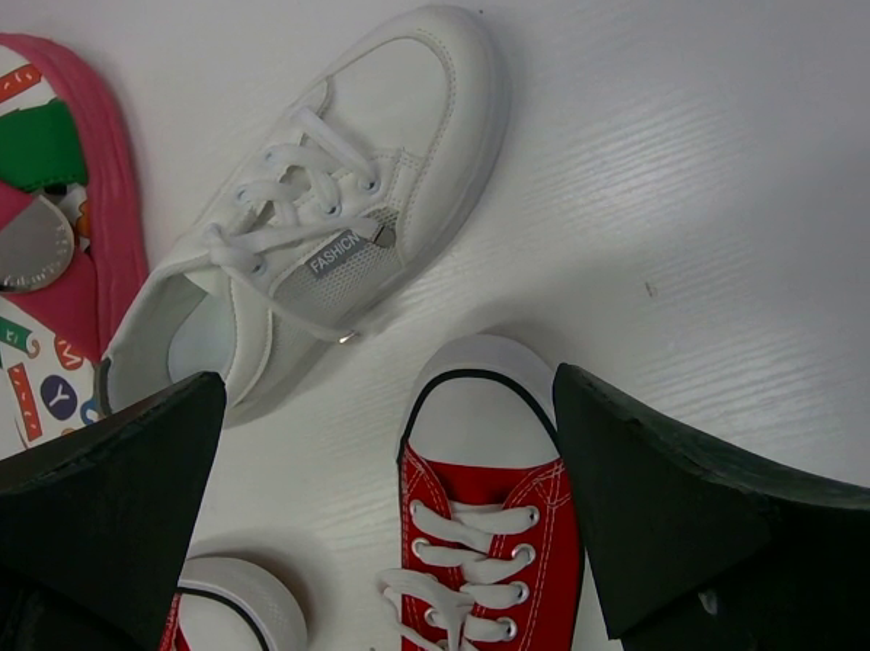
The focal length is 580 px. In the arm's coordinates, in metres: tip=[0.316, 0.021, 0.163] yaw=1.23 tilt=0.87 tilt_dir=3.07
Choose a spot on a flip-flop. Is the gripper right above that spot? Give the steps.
Flip-flop: at (26, 230)
Going straight down, the gripper lands at: (472, 339)
Gap right in the image ≈ -0.211 m
Gap up in the image ≈ 0.054 m
Image right, in the arm's axes = (cos(yaw), sin(yaw)) = (cos(1.23), sin(1.23)) = (0.334, 0.942)
Image up, in the arm's axes = (-sin(yaw), cos(yaw)) = (-0.942, 0.334)
Move = gap right × image right + gap up × image up = -0.211 × (0.334, 0.942) + 0.054 × (-0.942, 0.334) = (-0.121, -0.181) m
Target = tip + move = (0.316, 0.021) + (-0.121, -0.181) = (0.195, -0.160) m
Length of the move = √((-0.121)² + (-0.181)²) = 0.218 m
Lined up (within 0.02 m)? 0.218 ≥ 0.02, so no
